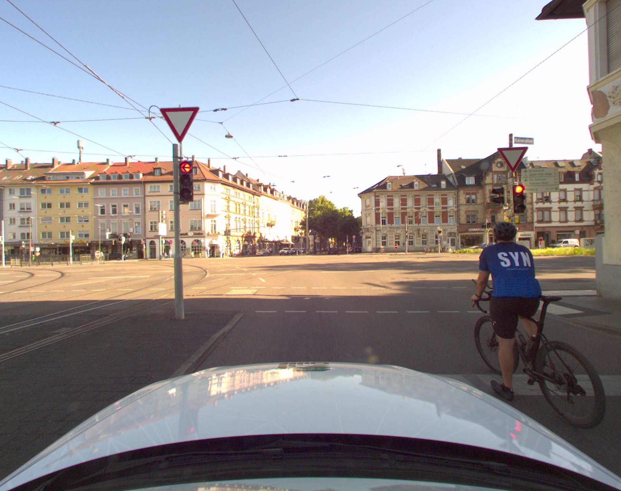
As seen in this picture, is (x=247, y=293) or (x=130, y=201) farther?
(x=130, y=201)

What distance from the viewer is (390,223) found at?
58001 mm

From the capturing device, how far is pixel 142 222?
57.2m

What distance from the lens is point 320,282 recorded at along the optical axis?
12.2 metres

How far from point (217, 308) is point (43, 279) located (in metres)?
13.8

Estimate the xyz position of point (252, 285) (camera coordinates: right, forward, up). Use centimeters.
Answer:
(-212, 1124, -143)

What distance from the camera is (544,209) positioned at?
192 ft

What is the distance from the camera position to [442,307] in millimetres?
7559

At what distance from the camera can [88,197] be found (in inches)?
2245

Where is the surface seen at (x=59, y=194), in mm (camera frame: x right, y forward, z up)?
(-47125, 56892, 9455)

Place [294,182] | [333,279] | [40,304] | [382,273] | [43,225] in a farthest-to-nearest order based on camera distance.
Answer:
[43,225] → [294,182] → [382,273] → [333,279] → [40,304]

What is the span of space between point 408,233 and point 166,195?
4529 centimetres

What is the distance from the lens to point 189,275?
16240 millimetres

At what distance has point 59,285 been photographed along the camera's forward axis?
1230cm

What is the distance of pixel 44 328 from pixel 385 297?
7713 millimetres

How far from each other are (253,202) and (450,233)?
4272 cm

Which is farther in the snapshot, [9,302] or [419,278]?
[419,278]

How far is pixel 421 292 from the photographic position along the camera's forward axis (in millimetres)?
9685

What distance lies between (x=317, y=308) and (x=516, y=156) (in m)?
7.30

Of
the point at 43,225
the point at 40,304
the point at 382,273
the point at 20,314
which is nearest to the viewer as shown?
the point at 20,314

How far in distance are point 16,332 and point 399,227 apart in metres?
57.0

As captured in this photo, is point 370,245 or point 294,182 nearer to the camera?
point 294,182

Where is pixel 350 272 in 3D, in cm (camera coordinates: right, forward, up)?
(206, 1635, -138)
